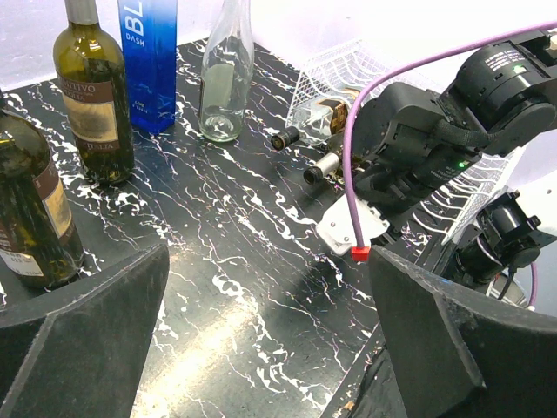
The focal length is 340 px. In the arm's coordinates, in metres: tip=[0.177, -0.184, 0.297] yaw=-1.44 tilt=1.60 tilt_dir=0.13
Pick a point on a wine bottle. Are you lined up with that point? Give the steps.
Wine bottle: at (41, 250)
Where the gripper would land if it went straight down: (206, 402)
Offset right in the picture ≈ -0.184 m
Offset up in the picture ≈ 0.109 m
Picture right, in the arm's axes = (cos(yaw), sin(yaw)) = (cos(-1.44), sin(-1.44)) = (0.130, -0.991)
Picture up, in the arm's axes = (-sin(yaw), cos(yaw)) = (0.991, 0.130)
Move = offset right × picture right + offset up × picture up = -0.184 × (0.130, -0.991) + 0.109 × (0.991, 0.130) = (0.084, 0.197) m
Goal = tip + move = (0.177, -0.184) + (0.084, 0.197) = (0.261, 0.013) m
Length of the move = √(0.084² + 0.197²) = 0.214 m
Lined up (within 0.02 m)? 0.214 ≥ 0.02, so no
